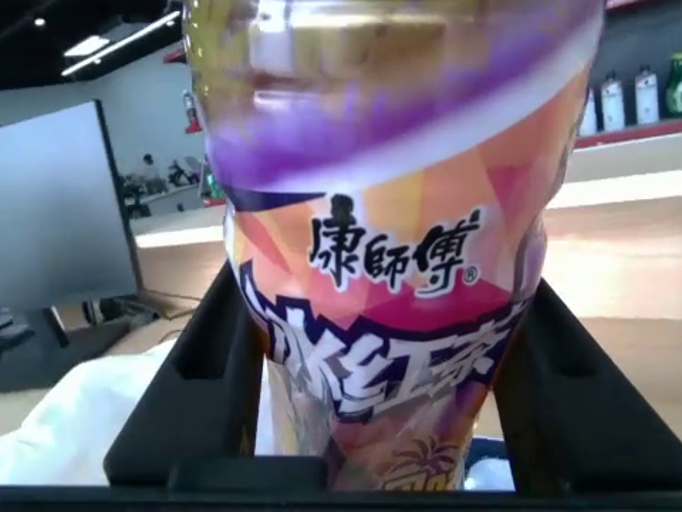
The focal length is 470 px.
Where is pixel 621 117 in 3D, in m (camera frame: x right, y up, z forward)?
(1.013, 0.501, 1.667)

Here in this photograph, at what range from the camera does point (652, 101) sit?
5.257 ft

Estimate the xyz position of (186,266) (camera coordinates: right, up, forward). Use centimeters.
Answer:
(-28.2, -1.9, 84.4)

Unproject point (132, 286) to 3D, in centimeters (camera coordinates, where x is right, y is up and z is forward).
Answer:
(-31.0, -4.5, 68.4)

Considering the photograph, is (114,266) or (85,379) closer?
(85,379)

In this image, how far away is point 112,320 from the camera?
90.1 cm

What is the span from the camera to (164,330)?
801mm

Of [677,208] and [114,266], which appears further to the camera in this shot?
[114,266]

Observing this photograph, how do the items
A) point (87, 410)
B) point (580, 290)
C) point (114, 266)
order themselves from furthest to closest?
point (114, 266)
point (580, 290)
point (87, 410)

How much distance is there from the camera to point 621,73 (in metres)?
1.723

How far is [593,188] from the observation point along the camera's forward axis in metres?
0.372

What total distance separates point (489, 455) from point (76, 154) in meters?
0.692

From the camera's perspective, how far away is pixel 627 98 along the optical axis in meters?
1.671

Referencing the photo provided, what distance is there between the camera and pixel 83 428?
15.72 inches

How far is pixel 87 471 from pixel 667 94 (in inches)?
77.40

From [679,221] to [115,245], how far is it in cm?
69.9

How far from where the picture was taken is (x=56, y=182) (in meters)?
0.708

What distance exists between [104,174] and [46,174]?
0.118 meters

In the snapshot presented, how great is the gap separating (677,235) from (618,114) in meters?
1.488

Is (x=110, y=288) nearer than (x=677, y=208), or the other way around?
(x=677, y=208)

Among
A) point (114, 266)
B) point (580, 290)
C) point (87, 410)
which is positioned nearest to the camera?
point (87, 410)

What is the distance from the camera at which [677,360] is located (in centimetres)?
41.3

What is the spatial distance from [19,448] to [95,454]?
57mm
